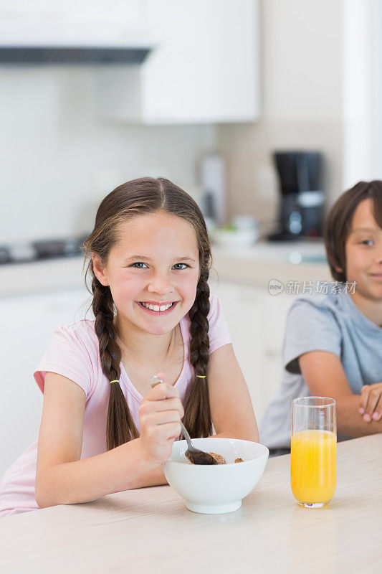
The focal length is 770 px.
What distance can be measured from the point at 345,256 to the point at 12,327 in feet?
4.96

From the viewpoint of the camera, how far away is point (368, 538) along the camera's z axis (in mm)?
931

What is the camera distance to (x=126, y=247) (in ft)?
4.18

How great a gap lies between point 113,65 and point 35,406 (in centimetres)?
146

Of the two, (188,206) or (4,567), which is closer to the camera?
(4,567)

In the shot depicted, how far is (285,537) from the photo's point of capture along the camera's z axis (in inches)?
36.8

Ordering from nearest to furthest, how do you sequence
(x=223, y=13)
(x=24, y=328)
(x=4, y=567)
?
(x=4, y=567)
(x=24, y=328)
(x=223, y=13)

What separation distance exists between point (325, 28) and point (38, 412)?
1965 millimetres

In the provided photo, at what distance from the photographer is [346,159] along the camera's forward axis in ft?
10.7

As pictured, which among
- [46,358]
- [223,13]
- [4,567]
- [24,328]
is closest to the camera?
[4,567]

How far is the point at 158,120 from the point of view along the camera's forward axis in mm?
3393

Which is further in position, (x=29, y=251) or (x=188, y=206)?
(x=29, y=251)

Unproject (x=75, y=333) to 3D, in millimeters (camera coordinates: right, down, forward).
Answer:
(-201, 82, 1342)

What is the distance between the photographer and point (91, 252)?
1409mm

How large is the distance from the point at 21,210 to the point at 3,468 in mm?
1165

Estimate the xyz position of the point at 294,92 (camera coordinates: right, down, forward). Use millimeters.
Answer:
(465, -868, 3453)

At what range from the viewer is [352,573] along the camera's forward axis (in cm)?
84

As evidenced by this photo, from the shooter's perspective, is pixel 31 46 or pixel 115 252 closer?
pixel 115 252

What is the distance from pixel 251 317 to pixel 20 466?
1785 millimetres

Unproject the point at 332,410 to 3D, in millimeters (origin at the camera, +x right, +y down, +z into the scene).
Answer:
(195, 170, 1060)

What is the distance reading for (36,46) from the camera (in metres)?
3.08

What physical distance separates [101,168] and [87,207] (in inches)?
7.7

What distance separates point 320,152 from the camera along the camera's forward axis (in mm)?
3371
